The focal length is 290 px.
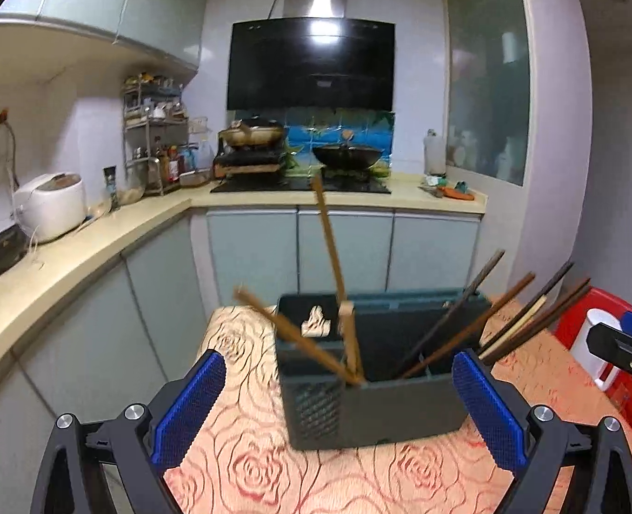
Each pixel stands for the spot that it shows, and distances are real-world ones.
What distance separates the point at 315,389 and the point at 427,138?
1.513 m

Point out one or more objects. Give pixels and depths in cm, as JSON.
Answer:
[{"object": "black wok", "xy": [348, 155], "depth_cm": 109.8}]

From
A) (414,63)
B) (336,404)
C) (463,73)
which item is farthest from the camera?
(414,63)

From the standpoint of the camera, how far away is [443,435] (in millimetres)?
269

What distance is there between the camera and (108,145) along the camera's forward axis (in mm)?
923

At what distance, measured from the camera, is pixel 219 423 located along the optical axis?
0.962 ft

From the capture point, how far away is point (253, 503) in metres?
0.200

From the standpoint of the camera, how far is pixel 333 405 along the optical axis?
230 millimetres

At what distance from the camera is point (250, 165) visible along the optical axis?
1.118 meters

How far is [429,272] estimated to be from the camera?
1.137 m

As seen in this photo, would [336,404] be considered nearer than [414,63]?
Yes

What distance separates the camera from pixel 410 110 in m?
1.372

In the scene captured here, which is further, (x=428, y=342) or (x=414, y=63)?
(x=414, y=63)

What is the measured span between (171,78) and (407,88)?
1263 millimetres

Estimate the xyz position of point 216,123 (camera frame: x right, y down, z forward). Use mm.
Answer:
(-568, -755, 1427)

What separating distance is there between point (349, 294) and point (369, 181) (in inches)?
45.00

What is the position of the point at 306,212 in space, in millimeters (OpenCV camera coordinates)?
(-37, -165, 1057)

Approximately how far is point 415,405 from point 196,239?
1076 millimetres
